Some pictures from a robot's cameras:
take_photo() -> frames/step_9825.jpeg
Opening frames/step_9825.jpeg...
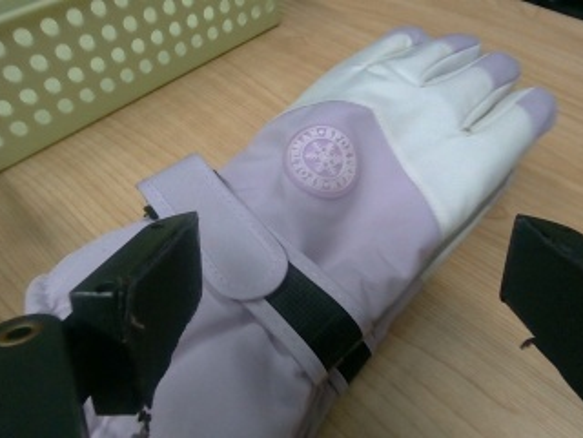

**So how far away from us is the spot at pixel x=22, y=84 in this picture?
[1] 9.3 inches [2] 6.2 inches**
1

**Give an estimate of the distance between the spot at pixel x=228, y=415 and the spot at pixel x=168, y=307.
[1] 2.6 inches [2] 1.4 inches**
1

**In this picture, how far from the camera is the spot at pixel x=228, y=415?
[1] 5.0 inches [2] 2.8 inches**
1

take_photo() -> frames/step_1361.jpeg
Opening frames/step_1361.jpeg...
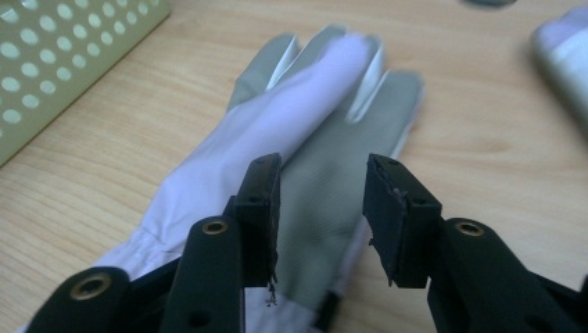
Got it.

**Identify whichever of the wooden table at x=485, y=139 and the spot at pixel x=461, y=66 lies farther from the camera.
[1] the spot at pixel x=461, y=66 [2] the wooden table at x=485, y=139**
1

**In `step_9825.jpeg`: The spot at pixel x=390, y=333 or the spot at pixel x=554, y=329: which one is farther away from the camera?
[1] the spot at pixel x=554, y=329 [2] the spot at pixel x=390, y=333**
2

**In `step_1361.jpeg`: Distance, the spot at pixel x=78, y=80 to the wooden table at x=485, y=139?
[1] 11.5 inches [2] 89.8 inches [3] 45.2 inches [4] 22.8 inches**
1

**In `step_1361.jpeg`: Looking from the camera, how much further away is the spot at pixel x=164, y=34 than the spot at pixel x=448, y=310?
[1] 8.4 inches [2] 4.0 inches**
1

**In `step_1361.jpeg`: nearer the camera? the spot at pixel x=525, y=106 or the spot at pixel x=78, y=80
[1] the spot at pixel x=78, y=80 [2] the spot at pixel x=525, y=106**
2

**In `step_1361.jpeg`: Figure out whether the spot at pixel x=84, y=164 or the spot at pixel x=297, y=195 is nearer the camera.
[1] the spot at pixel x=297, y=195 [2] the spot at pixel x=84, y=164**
1

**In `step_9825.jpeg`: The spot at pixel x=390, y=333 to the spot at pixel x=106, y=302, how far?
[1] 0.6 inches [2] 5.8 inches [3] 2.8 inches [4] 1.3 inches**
2

